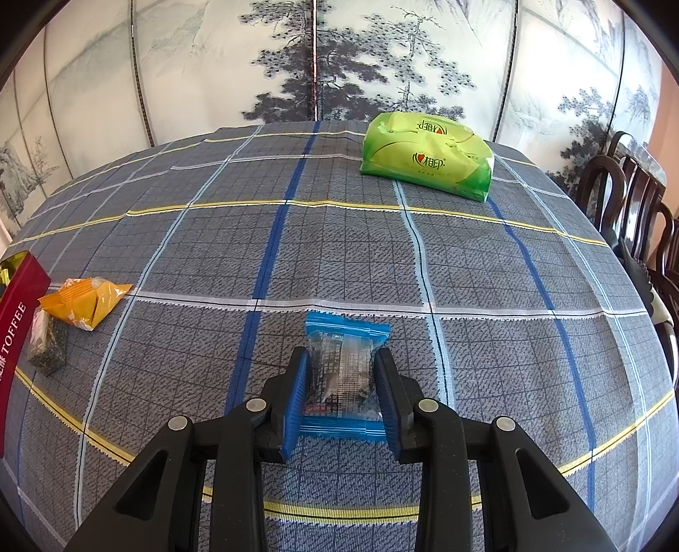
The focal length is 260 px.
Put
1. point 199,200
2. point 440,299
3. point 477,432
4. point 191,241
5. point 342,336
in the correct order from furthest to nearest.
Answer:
1. point 199,200
2. point 191,241
3. point 440,299
4. point 342,336
5. point 477,432

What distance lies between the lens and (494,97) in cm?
48.1

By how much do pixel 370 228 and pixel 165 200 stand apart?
0.228 m

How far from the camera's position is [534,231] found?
211 mm

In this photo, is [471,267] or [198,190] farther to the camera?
[198,190]

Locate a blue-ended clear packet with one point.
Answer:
(343, 365)

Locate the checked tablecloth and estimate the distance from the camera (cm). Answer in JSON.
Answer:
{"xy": [295, 254], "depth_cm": 17.9}

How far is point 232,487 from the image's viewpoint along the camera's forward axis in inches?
1.66

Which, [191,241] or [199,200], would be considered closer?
[191,241]

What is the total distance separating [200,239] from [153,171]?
0.830 feet

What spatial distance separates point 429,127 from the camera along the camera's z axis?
0.233 meters

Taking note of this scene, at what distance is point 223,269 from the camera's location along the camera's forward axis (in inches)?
6.62

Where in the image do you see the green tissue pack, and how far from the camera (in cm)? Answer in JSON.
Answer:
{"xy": [429, 155], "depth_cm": 22.0}

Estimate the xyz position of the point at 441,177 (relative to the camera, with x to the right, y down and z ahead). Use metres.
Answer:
(0.098, -0.096, 0.229)

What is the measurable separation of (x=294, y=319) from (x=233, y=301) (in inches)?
1.65

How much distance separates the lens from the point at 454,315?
0.477ft

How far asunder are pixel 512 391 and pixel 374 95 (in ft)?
2.011

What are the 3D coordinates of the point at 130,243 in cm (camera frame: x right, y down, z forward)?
(-20.1, -3.4, 19.3)

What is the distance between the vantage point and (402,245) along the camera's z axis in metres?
0.185

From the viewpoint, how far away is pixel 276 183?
249 millimetres
